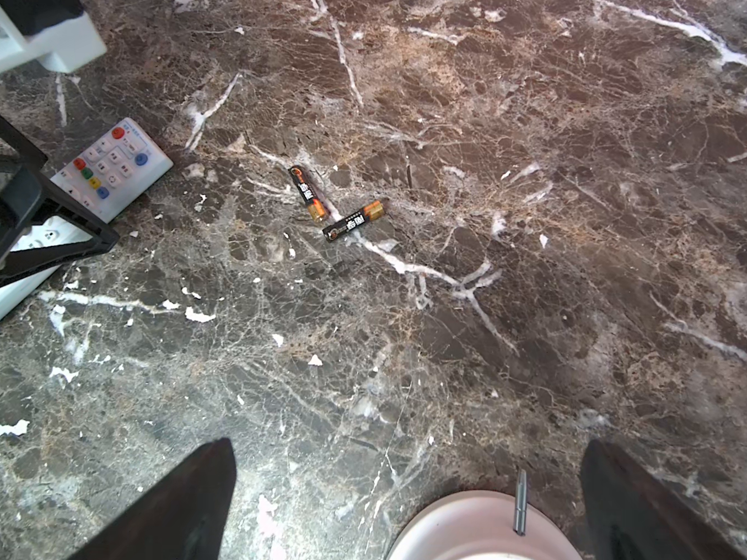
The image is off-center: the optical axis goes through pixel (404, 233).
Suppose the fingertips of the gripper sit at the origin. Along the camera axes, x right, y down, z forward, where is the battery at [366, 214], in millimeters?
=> (-25, -74, 156)
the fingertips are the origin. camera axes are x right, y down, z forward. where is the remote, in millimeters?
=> (-196, -109, 166)
